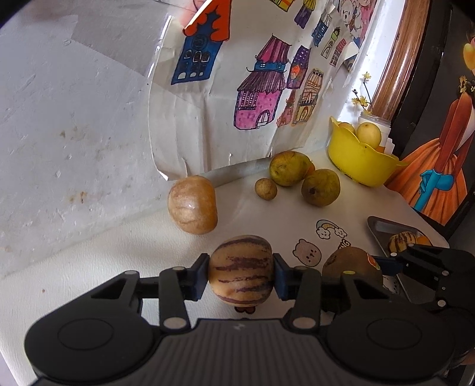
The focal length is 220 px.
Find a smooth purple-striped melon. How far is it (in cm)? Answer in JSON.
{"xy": [241, 271], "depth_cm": 12.2}
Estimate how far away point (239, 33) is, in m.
0.141
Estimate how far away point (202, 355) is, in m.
0.046
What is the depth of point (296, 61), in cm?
21.6
